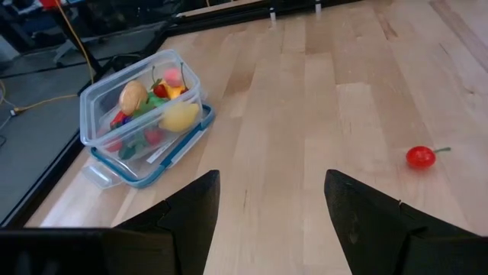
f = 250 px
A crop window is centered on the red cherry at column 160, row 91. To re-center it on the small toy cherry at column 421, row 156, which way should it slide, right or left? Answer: right
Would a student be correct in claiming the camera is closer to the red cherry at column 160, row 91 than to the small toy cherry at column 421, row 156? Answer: no
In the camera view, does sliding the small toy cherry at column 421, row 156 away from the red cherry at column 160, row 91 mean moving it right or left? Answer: right
